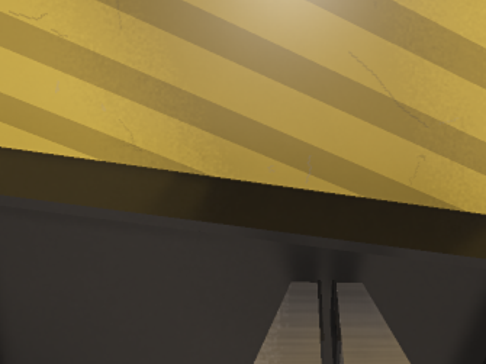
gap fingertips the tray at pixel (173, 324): 5.3 cm
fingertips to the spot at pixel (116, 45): 9.2 cm
